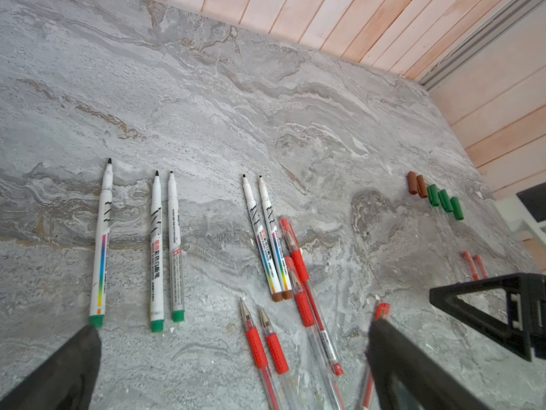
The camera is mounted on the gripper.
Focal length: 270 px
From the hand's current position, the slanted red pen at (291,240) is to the right.
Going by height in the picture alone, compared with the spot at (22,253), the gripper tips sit lower.
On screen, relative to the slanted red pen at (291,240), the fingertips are lower.
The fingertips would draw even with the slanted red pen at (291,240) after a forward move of 0.177 meters.
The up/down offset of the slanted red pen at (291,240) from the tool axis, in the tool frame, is 0.106 meters down.
